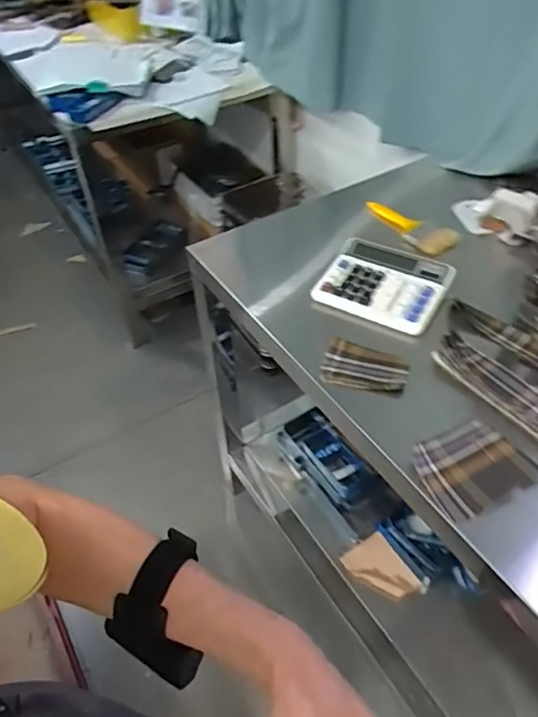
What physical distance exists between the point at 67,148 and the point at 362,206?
162.6cm

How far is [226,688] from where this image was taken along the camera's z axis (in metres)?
1.31

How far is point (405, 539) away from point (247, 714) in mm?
560

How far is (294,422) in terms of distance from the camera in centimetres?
141.3

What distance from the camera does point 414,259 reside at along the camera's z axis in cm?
95.1

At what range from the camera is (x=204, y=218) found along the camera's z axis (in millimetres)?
2336

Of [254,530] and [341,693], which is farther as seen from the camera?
[254,530]

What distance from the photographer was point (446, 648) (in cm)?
109.3

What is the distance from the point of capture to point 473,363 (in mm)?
769

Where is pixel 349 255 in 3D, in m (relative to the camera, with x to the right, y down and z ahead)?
(0.137, -0.177, 0.953)

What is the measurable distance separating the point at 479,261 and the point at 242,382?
1049 mm

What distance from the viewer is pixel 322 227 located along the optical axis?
135.4cm

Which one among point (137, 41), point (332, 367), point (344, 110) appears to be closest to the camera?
point (332, 367)

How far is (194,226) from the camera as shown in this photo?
240.0 centimetres

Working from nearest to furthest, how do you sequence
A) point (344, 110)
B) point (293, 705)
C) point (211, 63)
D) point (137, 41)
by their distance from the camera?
point (293, 705)
point (344, 110)
point (211, 63)
point (137, 41)

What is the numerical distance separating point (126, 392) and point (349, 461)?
108.2 cm

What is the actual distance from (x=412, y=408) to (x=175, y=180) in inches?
73.16

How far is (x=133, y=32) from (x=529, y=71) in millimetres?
1968

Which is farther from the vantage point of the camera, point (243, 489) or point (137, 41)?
point (137, 41)

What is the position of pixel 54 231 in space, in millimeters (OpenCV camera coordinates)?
(-1047, -622, 2712)

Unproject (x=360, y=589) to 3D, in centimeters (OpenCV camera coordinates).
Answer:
(19.3, 48.9, 117.2)

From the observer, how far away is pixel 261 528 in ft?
4.99

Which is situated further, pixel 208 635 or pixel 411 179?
pixel 411 179
